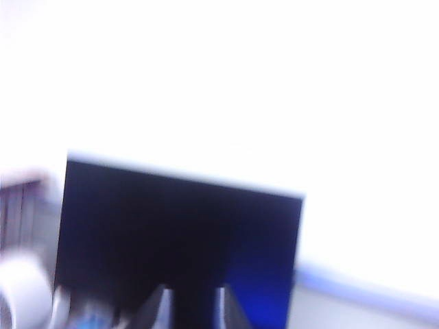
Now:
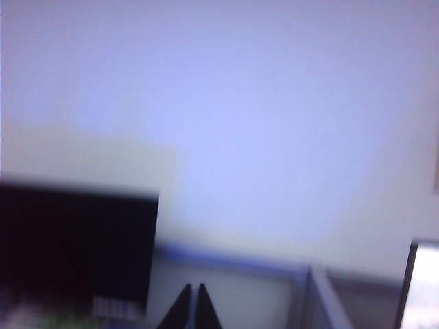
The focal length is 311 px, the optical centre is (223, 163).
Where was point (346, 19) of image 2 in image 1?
out of view
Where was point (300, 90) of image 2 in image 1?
out of view
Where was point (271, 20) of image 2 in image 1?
out of view
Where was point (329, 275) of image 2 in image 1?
out of view
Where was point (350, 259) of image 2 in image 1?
out of view
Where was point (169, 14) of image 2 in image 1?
out of view
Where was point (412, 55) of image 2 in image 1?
out of view
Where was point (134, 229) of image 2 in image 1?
[266, 232]
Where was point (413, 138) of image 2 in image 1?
out of view
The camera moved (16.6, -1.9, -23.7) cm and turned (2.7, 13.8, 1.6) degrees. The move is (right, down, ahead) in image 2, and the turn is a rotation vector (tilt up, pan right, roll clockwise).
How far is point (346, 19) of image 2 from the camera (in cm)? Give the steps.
Same point in image 1: out of view, so can't triangulate
Estimated depth ≈ 78.9 cm
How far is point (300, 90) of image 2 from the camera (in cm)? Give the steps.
Same point in image 1: out of view, so can't triangulate
Estimated depth ≈ 81.4 cm
